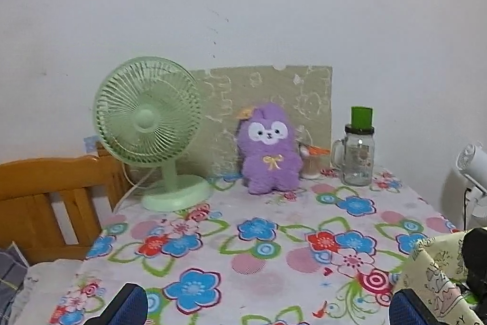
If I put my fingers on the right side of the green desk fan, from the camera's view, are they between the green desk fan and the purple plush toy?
Yes.
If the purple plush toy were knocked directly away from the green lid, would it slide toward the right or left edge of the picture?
Left.
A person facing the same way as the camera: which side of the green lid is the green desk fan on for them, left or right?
Left.
